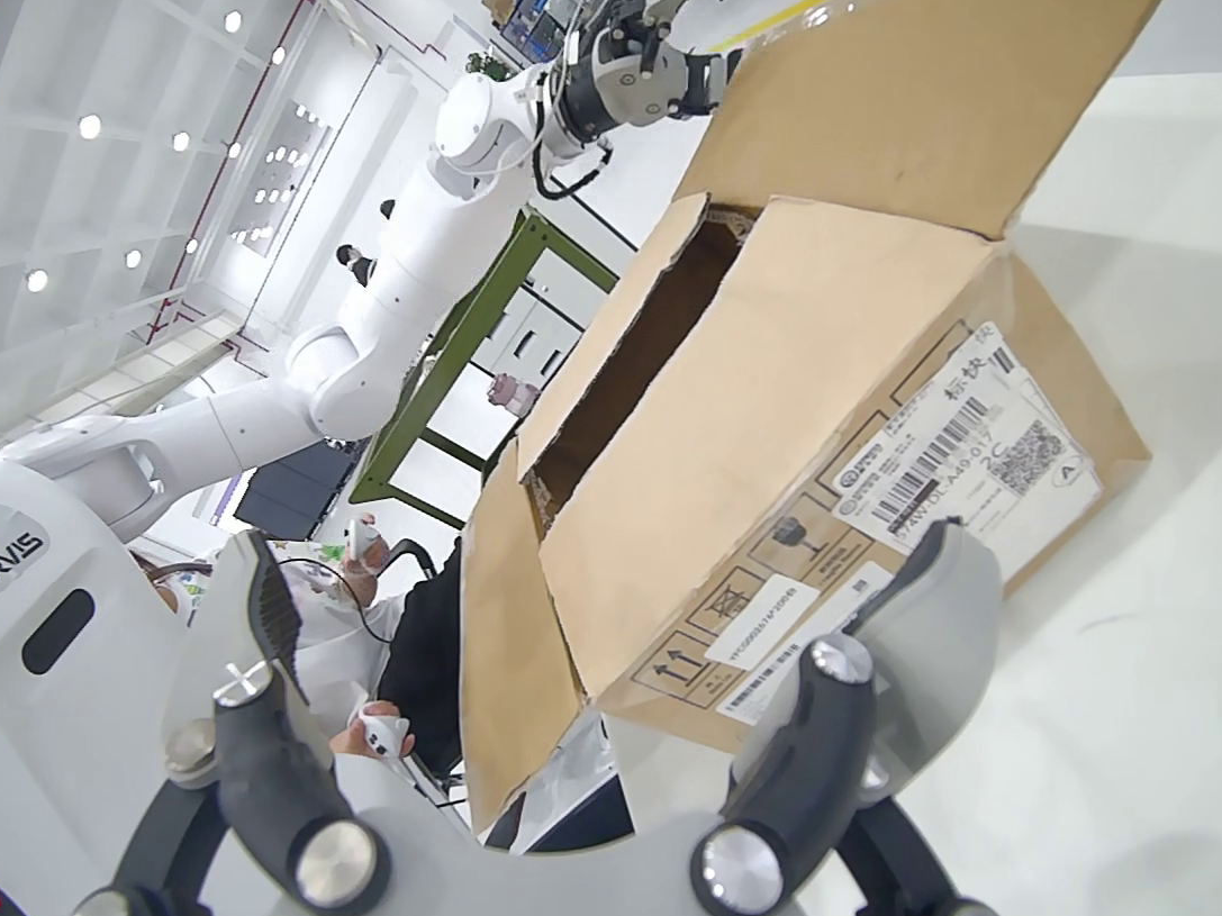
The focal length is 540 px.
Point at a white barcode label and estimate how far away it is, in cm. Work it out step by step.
Pixel: (980, 451)
Edges: (901, 550), (1048, 403)
Apparent size = √((1048 − 901)² + (550 − 403)²) = 208 px
Physical size ≈ 7.7 cm
Depth = focal length × physical size ÷ apparent size = 540 × 7.7 ÷ 208 = 20.0 cm
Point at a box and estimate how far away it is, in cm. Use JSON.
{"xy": [826, 360], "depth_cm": 20.0}
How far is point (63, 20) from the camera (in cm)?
333.0
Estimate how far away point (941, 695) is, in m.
0.077
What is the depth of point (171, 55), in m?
4.383
